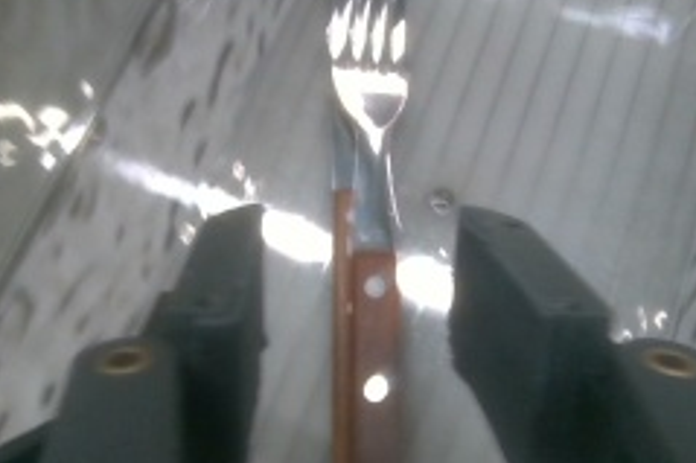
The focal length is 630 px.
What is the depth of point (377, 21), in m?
0.221
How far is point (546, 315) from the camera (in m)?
0.072
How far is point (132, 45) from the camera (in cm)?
14.6
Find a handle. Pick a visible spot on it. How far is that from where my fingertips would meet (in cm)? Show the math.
Where the fingertips would meet: at (351, 261), depth ≈ 11.2 cm
Handle: at (374, 391), depth ≈ 18.1 cm
Ahead = object depth − fingertip depth = 18.1 − 11.2 = 6.9 cm
Right of the fingertips ≈ 1.2 cm
Down from the fingertips ≈ 4.2 cm
Distance = √(ahead² + right² + down²) = √(6.9² + 1.2² + 4.2²) = 8.2 cm
